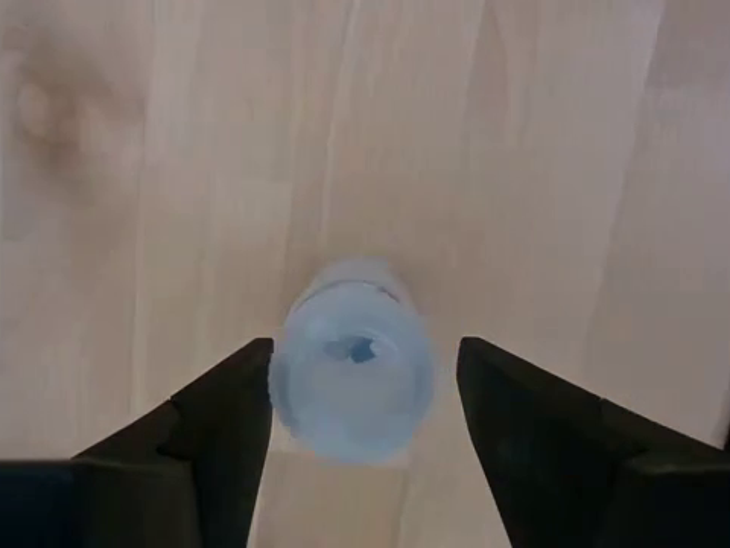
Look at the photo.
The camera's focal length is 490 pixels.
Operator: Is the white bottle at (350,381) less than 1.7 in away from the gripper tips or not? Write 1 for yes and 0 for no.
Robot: 1
